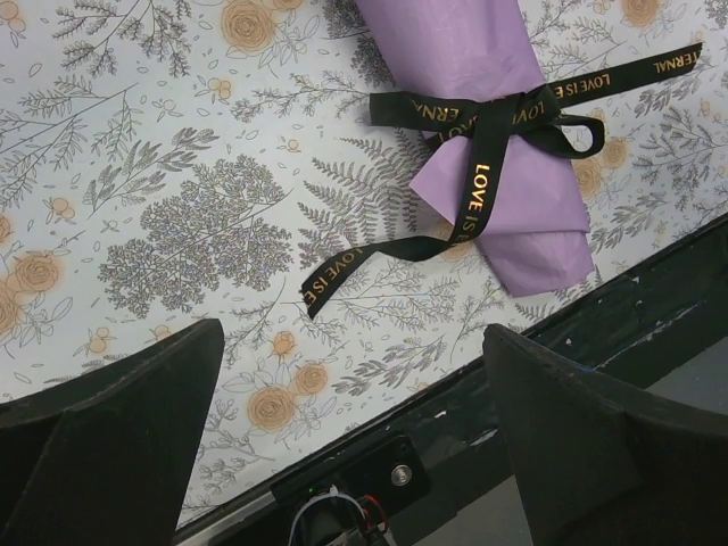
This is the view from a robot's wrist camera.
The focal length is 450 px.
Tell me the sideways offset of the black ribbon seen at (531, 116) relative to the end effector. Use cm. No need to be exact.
13 cm to the right

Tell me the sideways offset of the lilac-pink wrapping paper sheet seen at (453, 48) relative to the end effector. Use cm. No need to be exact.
7 cm to the right

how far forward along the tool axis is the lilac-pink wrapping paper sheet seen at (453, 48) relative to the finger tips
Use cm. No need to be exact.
24 cm

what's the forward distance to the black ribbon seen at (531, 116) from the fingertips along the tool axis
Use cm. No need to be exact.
22 cm

